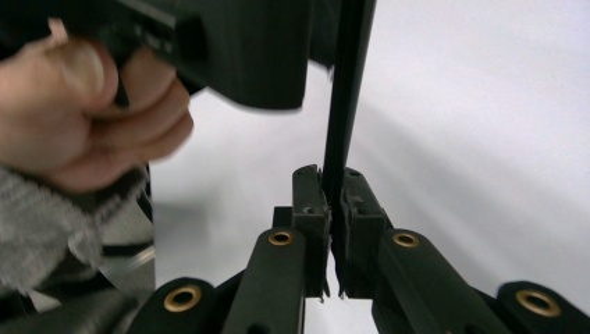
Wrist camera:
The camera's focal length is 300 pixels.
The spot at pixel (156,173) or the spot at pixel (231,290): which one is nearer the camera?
spot at pixel (231,290)

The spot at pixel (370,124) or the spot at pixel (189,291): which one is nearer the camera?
spot at pixel (189,291)

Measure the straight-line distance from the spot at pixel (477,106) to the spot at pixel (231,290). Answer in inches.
9.7

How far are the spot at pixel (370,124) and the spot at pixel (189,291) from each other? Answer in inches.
9.3

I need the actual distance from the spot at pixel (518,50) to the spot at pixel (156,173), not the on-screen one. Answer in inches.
15.2

